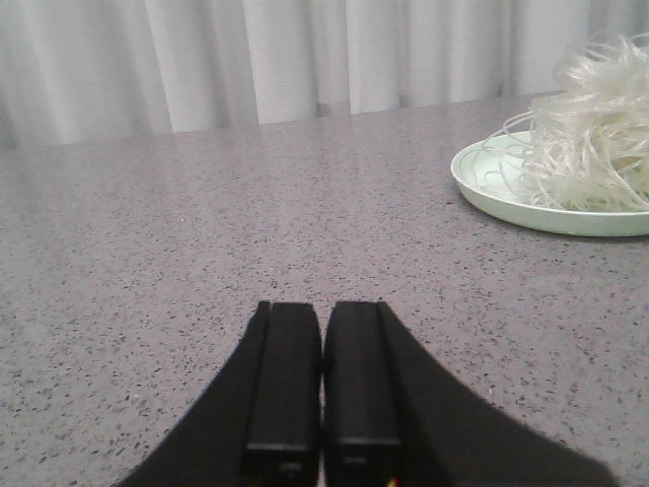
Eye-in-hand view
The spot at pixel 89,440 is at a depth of 0.202 m.
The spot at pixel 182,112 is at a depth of 0.693 m.
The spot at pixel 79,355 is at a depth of 0.256 m.
